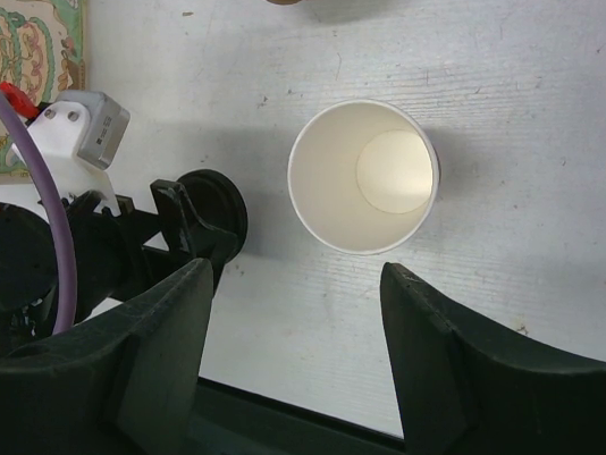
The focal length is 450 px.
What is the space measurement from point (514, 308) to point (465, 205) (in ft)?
0.26

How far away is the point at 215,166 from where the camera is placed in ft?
1.33

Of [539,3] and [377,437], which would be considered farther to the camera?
[377,437]

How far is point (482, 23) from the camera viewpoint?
0.951 ft

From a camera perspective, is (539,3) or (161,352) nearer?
(161,352)

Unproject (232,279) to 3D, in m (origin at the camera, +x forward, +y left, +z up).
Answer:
(0.415, 0.065, -0.048)

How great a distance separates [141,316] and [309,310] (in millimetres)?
296

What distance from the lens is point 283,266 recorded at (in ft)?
1.27

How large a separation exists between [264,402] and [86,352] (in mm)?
375

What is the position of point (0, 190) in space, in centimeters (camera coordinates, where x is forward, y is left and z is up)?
(56.3, 38.5, 4.8)

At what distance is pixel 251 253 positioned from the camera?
40.1cm

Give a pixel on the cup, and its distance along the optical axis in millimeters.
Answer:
[362,177], 344 millimeters

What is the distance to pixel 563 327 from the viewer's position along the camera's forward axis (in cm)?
29.6

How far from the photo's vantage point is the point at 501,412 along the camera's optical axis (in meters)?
0.06

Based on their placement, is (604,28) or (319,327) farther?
(319,327)

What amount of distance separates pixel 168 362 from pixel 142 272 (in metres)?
0.21

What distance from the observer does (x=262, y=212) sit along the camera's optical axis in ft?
1.28

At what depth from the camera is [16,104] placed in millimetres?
252
